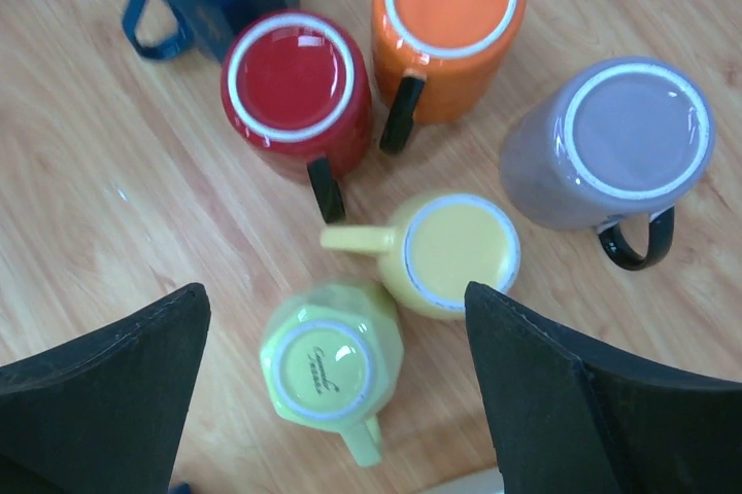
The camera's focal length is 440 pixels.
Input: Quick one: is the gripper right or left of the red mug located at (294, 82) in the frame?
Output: right
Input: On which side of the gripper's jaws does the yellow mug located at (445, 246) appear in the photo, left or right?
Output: right
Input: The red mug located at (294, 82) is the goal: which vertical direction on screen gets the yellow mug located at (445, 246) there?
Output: up
